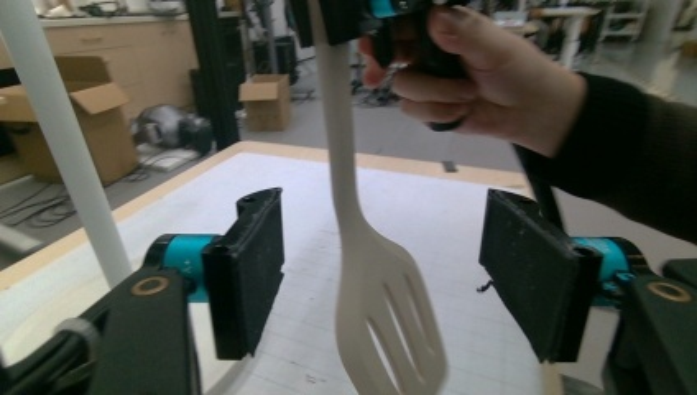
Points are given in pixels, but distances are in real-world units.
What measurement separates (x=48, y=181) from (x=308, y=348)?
2.465 meters

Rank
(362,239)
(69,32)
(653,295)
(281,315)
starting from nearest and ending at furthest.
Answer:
(653,295) < (362,239) < (281,315) < (69,32)

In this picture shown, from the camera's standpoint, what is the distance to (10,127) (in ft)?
6.205

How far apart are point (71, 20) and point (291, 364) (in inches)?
112.99

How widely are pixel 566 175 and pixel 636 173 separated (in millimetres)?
42

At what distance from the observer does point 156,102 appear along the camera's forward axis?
285.9cm

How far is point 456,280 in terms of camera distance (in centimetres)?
36.1

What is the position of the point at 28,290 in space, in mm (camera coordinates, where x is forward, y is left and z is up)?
(362, 327, -95)

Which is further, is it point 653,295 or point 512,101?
point 512,101

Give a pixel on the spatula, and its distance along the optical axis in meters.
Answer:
(387, 328), 0.174 meters

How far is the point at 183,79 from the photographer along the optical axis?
309.0 cm

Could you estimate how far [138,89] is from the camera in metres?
2.707

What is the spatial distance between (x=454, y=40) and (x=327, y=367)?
0.809 feet

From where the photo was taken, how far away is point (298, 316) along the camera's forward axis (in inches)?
12.73

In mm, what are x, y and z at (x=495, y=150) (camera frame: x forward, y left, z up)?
(2394, -987, 316)

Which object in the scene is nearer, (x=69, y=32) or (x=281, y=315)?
(x=281, y=315)

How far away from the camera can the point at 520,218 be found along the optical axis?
8.7cm

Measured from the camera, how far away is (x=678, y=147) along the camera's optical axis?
233mm
